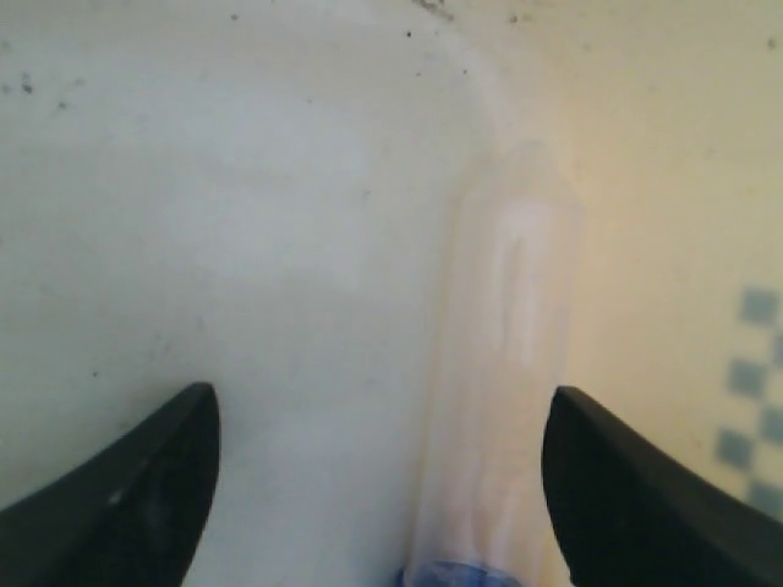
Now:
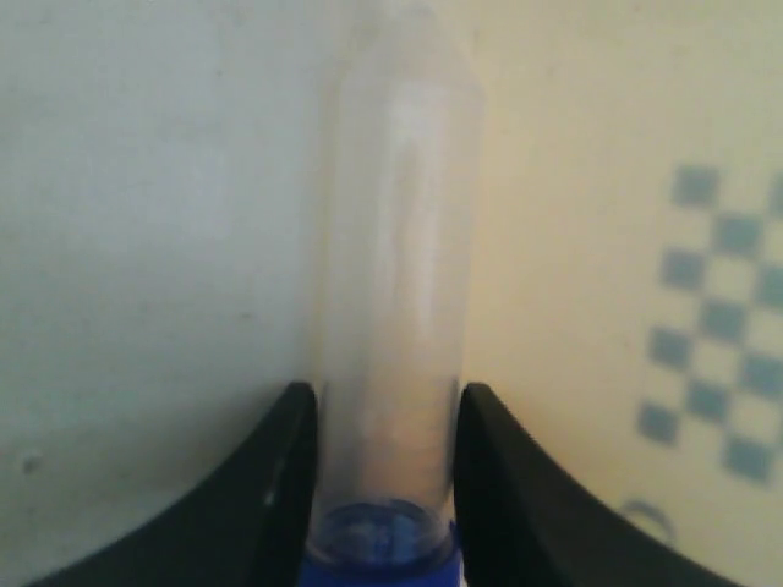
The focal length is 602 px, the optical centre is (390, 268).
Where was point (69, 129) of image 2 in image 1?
[341, 294]
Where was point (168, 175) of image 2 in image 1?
[394, 319]
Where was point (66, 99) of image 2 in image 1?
[341, 276]
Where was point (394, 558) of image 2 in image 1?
on the gripper
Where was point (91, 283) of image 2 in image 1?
[345, 392]
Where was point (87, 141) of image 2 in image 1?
[350, 300]
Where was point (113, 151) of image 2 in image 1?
[364, 306]
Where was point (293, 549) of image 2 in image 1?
on the gripper
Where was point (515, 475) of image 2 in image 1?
on the gripper
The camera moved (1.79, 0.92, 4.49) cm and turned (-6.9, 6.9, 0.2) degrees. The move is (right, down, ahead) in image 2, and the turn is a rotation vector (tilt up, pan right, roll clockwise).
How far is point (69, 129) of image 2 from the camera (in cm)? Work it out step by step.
Same point in image 1: (341, 294)
Lens distortion: small
With the camera's turn undone = (341, 294) rotated by (6.9, -6.9, -0.2) degrees = (267, 221)
Disparity in x = 267 − 69 = 198 px
Pixels from centre = 267 − 390 = -123 px
Depth = (focal length × move right − pixels from centre × move ahead) / disparity = (602 × 1.79 − (-123) × 4.49) / 198 = (1077.58 − (-552.27)) / 198 = 1629.85 / 198 = 8.2 cm
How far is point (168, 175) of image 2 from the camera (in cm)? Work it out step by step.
Same point in image 1: (394, 319)
Lens distortion: small
With the camera's turn undone = (394, 319) rotated by (6.9, -6.9, -0.2) degrees = (321, 246)
Disparity in x = 321 − 168 = 153 px
Pixels from centre = 321 − 390 = -69 px
Depth = (focal length × move right − pixels from centre × move ahead) / disparity = (602 × 1.79 − (-69) × 4.49) / 153 = (1077.58 − (-309.81)) / 153 = 1387.39 / 153 = 9.1 cm
